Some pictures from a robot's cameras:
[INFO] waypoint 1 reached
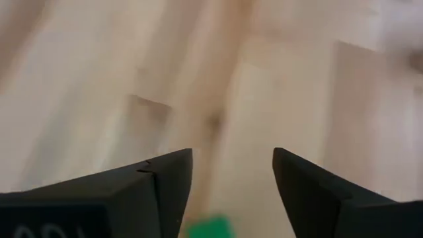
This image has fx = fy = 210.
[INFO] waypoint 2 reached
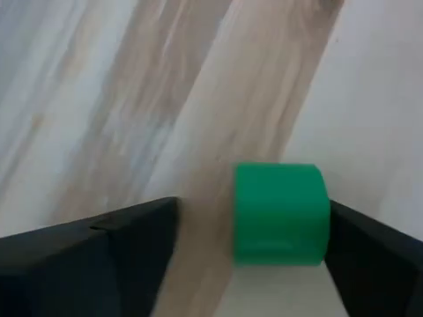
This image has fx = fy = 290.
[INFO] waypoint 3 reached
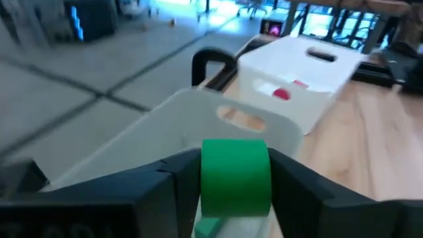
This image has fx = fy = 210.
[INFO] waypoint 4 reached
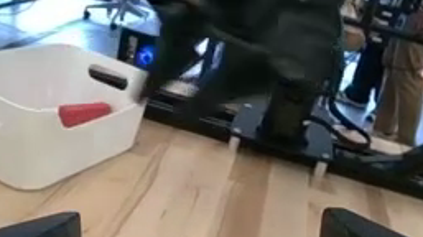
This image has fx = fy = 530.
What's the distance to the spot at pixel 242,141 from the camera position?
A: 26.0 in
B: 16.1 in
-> A
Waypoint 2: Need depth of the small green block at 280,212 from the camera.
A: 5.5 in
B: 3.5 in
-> B
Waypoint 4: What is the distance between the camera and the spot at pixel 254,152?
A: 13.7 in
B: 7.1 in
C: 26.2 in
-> C
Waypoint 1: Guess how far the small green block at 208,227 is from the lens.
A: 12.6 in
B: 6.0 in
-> B
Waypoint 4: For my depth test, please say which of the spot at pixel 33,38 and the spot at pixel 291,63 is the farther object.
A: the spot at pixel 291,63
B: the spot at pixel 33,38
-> B
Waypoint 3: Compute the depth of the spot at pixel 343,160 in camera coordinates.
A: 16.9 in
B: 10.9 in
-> B
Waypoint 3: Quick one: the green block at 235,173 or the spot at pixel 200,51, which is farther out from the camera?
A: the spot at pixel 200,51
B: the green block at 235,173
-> A
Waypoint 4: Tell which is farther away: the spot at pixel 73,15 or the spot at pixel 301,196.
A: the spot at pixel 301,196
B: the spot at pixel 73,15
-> B
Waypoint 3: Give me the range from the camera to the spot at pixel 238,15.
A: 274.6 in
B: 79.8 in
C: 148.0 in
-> C
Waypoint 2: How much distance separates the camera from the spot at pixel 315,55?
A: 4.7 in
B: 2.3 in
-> A
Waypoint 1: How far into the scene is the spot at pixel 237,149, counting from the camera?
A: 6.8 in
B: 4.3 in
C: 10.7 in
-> A
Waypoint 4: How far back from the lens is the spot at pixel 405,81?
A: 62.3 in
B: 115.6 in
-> B
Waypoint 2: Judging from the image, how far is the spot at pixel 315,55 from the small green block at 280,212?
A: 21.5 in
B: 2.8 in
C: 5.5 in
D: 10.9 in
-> B
